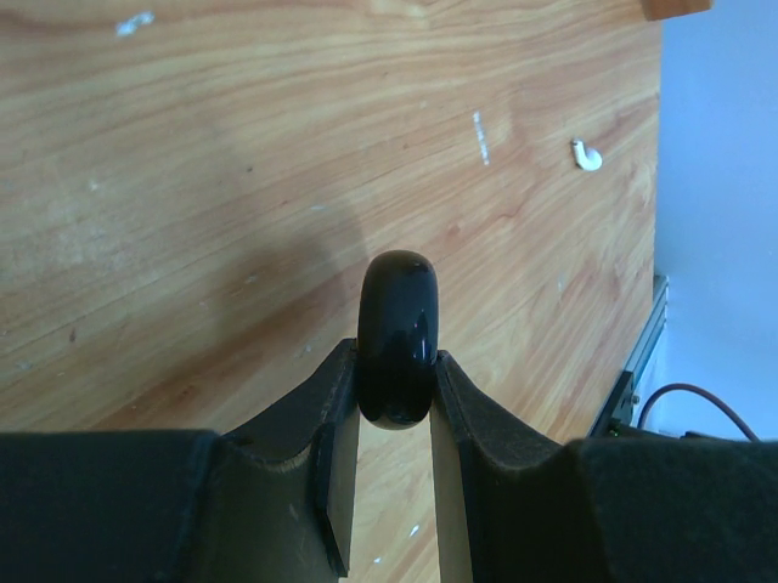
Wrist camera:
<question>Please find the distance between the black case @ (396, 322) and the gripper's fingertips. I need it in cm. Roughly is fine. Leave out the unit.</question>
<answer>4</answer>
